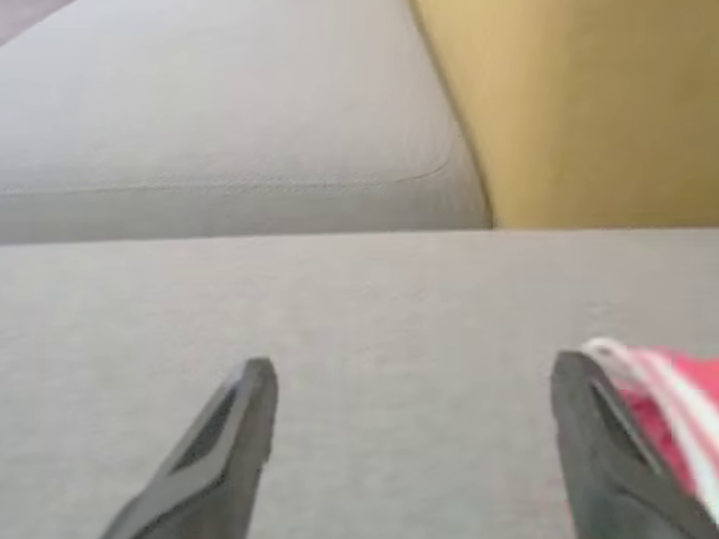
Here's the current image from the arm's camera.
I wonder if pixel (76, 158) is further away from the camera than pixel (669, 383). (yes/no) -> yes
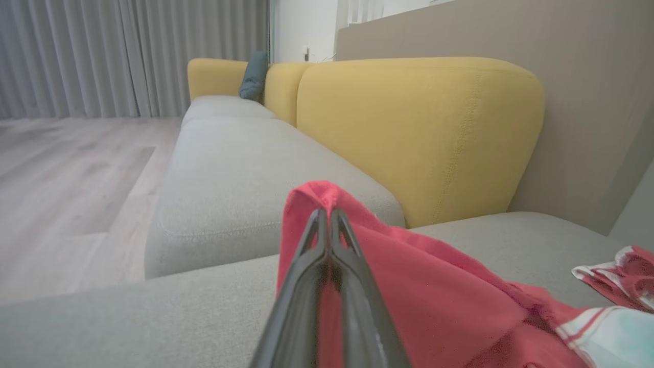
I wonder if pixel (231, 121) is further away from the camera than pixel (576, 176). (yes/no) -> yes
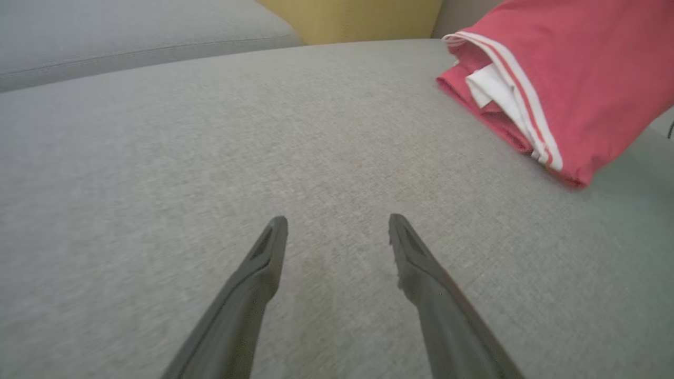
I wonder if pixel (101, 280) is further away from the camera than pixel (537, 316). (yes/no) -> no
